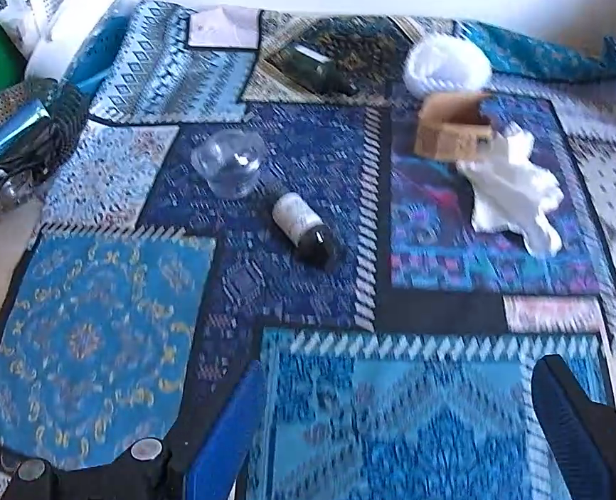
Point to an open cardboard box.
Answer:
[456, 126]

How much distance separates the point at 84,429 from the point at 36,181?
22.0cm

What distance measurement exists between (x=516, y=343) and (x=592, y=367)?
0.06 meters

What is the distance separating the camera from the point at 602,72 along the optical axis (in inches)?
16.01

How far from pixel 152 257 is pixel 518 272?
28.6 cm

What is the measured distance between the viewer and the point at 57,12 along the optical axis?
0.33 m

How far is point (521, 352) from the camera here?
269mm

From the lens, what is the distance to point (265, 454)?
0.25 meters

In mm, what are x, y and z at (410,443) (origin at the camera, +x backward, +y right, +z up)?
(-243, 58, -118)

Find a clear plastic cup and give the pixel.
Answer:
(230, 161)

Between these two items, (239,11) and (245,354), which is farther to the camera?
(239,11)

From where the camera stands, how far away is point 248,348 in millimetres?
289

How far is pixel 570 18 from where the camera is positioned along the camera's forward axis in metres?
0.41

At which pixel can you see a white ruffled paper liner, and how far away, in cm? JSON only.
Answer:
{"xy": [445, 65], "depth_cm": 36.9}

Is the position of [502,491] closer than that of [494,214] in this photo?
Yes

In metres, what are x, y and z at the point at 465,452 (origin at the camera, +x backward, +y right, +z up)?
(-0.236, 0.092, -0.126)

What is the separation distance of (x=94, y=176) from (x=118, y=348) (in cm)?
19.0

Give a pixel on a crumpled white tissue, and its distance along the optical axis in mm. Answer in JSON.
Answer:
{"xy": [516, 193], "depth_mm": 305}

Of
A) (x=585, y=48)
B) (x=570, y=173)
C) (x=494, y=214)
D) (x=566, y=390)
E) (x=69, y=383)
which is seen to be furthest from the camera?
(x=585, y=48)

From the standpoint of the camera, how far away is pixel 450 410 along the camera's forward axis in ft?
0.83

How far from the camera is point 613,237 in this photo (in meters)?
0.32

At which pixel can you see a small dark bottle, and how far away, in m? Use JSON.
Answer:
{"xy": [303, 225], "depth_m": 0.315}
